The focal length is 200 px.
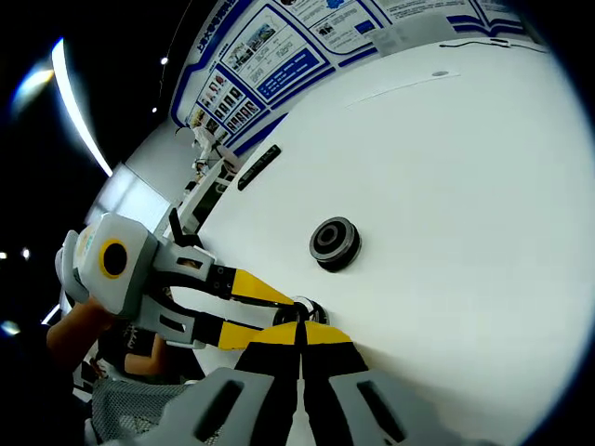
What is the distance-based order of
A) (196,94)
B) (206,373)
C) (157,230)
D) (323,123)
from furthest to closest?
(157,230) > (196,94) > (323,123) > (206,373)

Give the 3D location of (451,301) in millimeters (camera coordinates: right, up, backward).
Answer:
(88, -42, -85)

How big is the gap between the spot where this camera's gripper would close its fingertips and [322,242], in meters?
0.062

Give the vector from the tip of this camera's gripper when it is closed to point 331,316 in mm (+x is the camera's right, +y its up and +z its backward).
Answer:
(18, -2, -10)

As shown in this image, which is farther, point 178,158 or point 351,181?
point 178,158

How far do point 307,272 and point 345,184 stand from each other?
0.362ft

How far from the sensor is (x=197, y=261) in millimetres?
139

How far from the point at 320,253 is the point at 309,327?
7.0 cm

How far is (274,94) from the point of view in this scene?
2076mm

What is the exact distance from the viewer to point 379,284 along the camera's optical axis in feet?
0.411

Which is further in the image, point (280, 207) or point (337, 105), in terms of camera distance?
point (337, 105)

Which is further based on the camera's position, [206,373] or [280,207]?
[280,207]

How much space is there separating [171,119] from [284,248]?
4.613 m

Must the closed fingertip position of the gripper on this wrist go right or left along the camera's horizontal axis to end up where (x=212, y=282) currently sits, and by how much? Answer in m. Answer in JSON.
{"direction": "left", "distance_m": 0.070}

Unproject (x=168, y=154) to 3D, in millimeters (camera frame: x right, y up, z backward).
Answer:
(-2739, 1561, -3170)

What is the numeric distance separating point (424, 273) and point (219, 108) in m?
3.402

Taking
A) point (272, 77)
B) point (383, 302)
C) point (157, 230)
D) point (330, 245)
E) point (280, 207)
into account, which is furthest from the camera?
point (157, 230)

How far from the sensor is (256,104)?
2291 mm

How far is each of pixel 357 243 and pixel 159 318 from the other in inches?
6.64

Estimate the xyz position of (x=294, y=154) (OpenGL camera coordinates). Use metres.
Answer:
(-0.015, 0.162, -0.401)

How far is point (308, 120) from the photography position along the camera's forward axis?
513 millimetres

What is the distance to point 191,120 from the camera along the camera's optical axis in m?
2.908

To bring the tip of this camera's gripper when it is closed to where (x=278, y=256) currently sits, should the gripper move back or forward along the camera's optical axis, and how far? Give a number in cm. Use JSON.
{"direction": "forward", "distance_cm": 9.6}

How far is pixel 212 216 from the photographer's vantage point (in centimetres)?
58.0

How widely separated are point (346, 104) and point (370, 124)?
0.197 metres

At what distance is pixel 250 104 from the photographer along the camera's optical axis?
2315mm

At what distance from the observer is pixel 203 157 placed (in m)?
1.873
